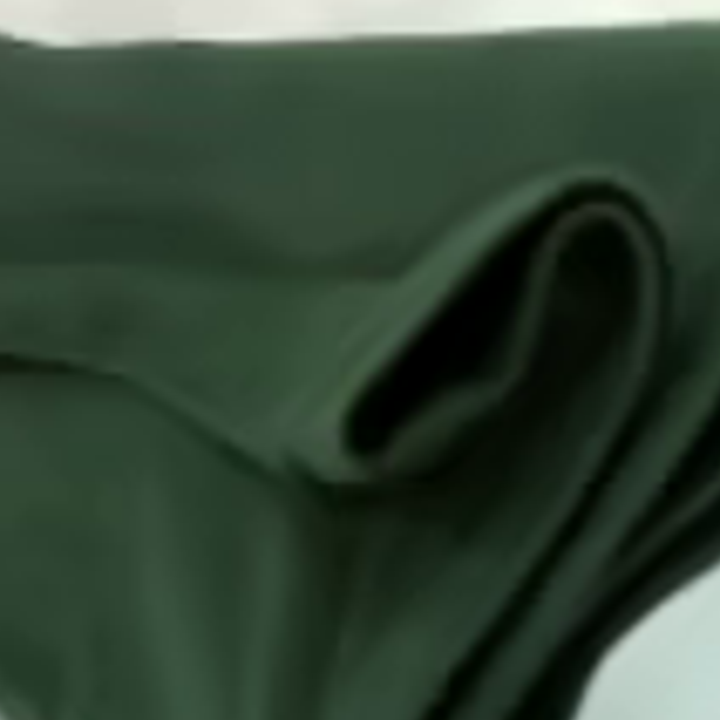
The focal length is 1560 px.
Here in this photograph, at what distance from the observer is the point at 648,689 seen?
1.213 ft

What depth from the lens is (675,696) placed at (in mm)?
366

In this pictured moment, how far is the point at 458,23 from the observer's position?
14.79 inches

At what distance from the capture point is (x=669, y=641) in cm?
36.7
